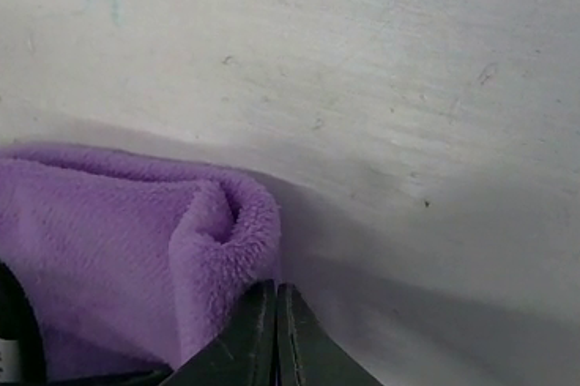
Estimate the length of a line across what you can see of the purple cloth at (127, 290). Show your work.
Real size ≈ 7.1 cm
Opposite edges: (113, 151), (135, 369)
Apparent size = √((135 - 113)² + (369 - 151)²) = 219 px
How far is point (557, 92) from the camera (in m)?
0.122
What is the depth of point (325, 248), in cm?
16.4
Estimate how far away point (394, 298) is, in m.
0.158
